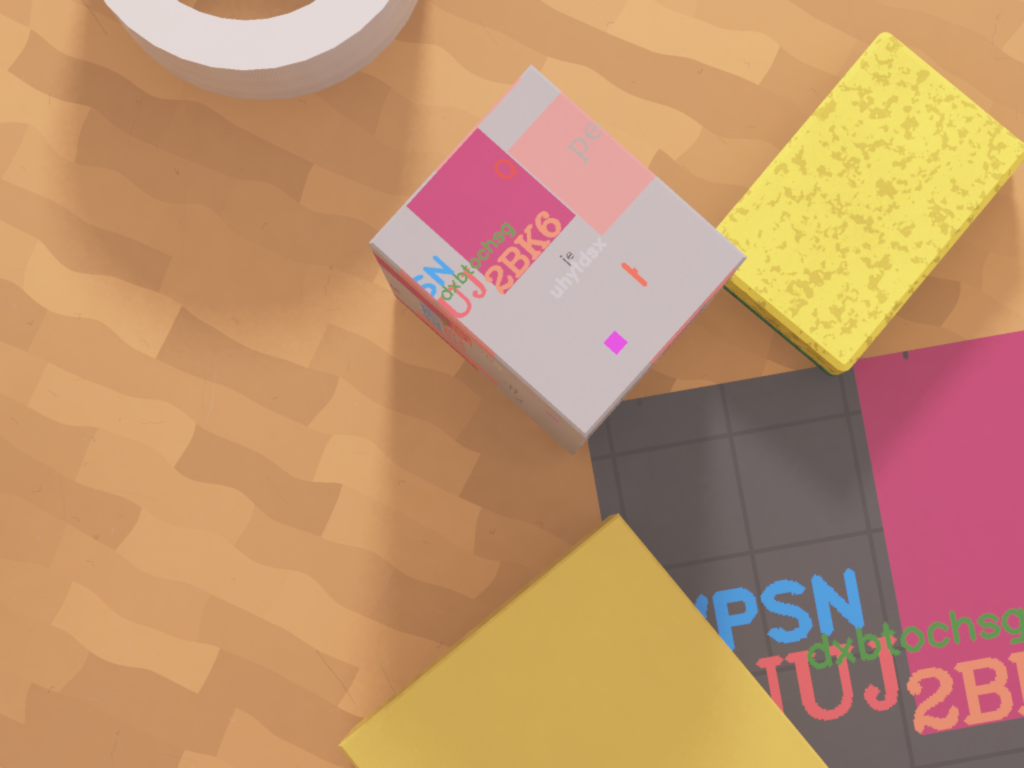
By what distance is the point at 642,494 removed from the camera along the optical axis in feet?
2.376

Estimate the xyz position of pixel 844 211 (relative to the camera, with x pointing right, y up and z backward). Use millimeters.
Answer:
(99, 52, -703)

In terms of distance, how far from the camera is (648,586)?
659 mm

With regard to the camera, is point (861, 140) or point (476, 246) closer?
point (476, 246)

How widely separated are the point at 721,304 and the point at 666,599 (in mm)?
112

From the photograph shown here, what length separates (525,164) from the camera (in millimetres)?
597

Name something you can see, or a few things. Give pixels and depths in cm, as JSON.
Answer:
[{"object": "box", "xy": [552, 259], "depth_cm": 59.6}]

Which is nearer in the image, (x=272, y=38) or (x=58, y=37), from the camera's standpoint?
(x=272, y=38)

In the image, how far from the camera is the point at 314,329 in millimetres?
728

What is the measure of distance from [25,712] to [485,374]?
0.575 feet

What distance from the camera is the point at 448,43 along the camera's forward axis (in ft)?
2.407

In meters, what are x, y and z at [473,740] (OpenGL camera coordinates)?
(-0.011, -0.100, -0.657)

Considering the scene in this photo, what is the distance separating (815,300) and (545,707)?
0.485 ft

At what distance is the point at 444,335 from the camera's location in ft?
2.293

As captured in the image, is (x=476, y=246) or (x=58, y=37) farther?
(x=58, y=37)

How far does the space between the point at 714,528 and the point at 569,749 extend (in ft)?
0.327

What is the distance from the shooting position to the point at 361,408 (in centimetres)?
72.6

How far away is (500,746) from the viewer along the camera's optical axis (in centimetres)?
65.7
